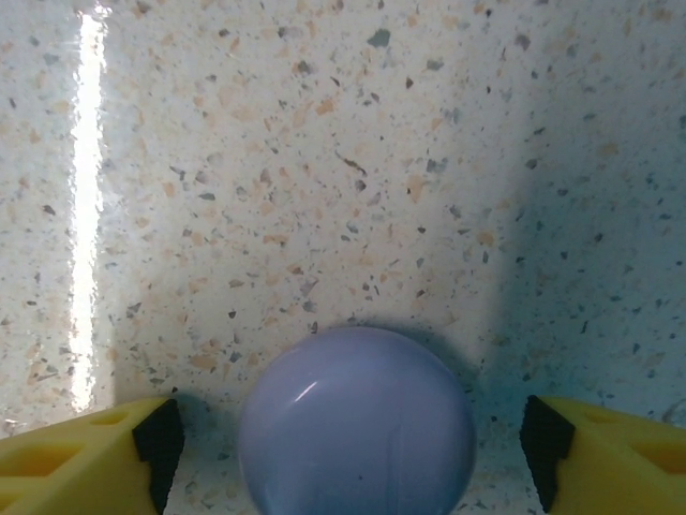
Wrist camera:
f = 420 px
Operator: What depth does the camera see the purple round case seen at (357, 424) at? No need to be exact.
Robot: 0.08 m
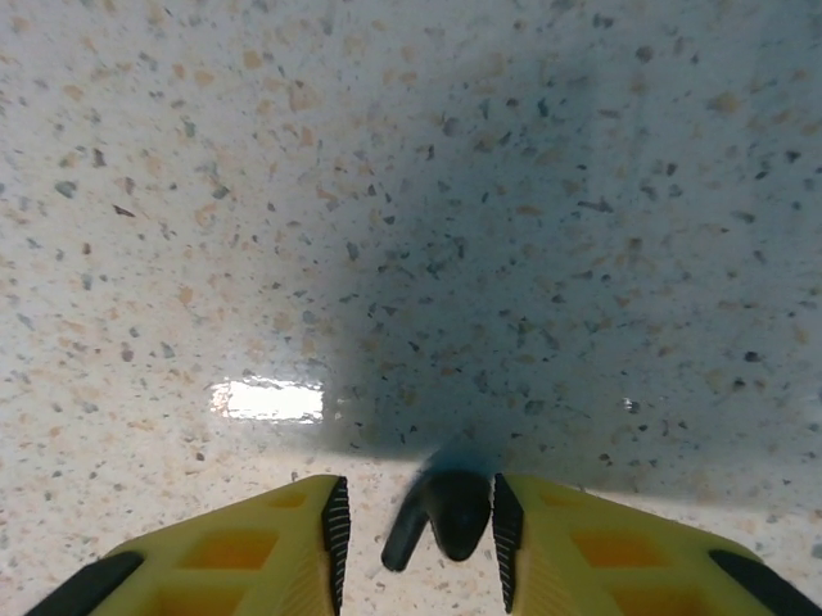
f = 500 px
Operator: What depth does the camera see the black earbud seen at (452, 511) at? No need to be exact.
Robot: 0.10 m
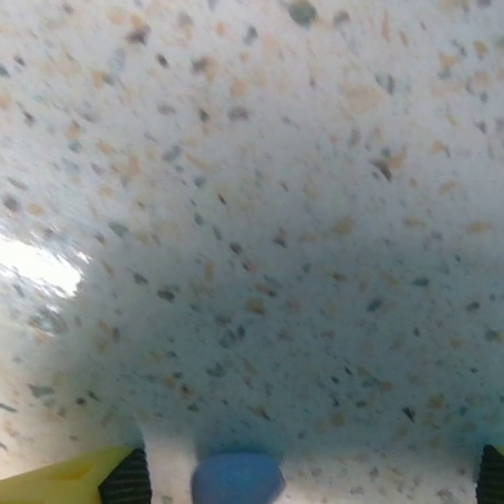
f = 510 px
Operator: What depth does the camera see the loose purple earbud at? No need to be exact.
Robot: 0.09 m
